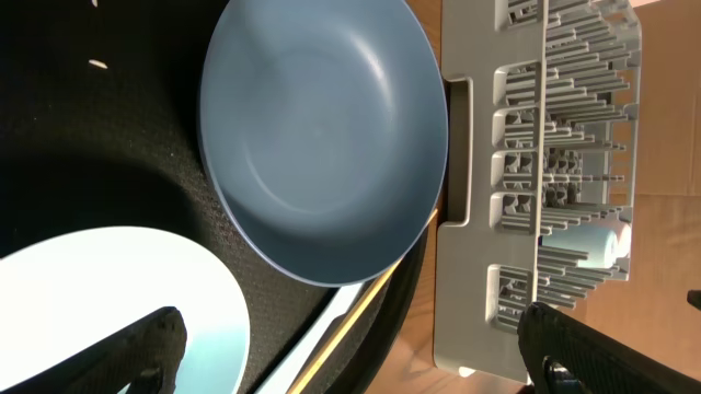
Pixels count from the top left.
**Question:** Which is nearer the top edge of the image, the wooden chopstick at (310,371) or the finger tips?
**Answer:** The finger tips are closer to the top edge than the wooden chopstick at (310,371).

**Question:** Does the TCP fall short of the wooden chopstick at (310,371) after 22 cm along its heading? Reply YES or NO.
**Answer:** NO.

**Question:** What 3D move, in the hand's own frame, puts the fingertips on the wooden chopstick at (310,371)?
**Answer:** The gripper should go 31 mm left, 156 mm down and 105 mm forward.

